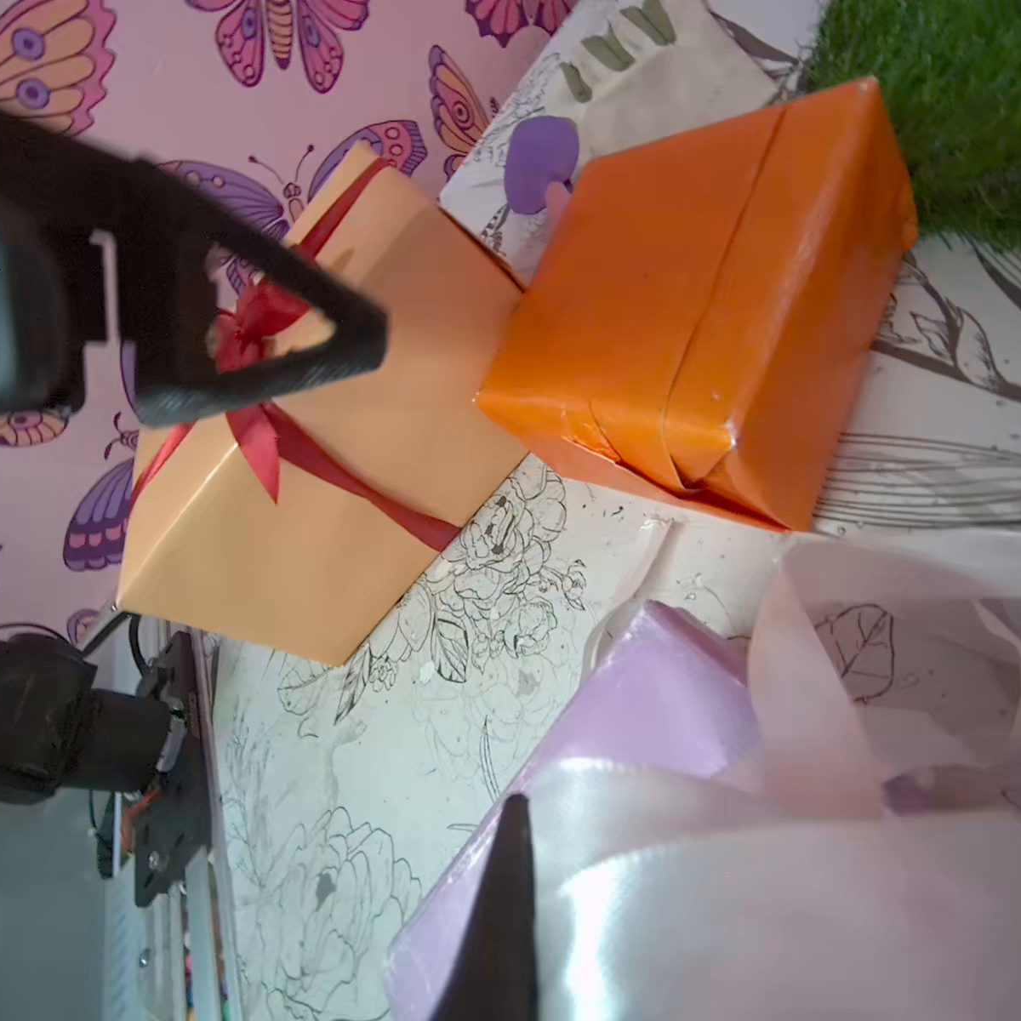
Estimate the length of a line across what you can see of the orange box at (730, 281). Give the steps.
Actual size ≈ 14.2 cm
Endpoints: (563, 219), (874, 335)
Size in the image = √((874 - 563)² + (335 - 219)²) = 332 px
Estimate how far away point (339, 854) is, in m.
0.31
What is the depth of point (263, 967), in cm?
30.7
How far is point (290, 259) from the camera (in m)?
0.15
